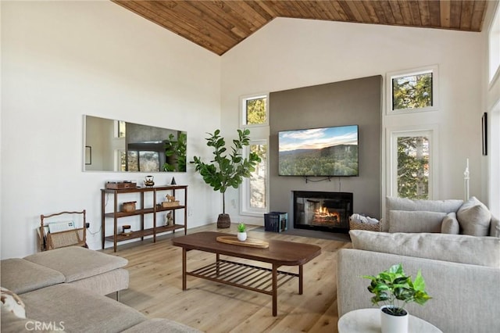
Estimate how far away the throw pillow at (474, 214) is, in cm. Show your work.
Edges: (473, 196), (473, 235)
Actual span ≈ 28.6 cm
Apparent span = 235 - 196 = 39 px
Focal length ≈ 300 px
Distance = focal length * actual span / apparent span = 300 * 28.6 / 39 = 220.0 cm
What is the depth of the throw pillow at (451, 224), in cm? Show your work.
Edges: (450, 212), (450, 234)
Actual span ≈ 17.2 cm
Apparent span = 234 - 212 = 22 px
Distance = focal length * actual span / apparent span = 300 * 17.2 / 22 = 234.5 cm
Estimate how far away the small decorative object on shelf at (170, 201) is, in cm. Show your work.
Edges: (161, 203), (179, 203)
Actual span ≈ 34.5 cm
Apparent span = 179 - 161 = 18 px
Distance = focal length * actual span / apparent span = 300 * 34.5 / 18 = 575.0 cm
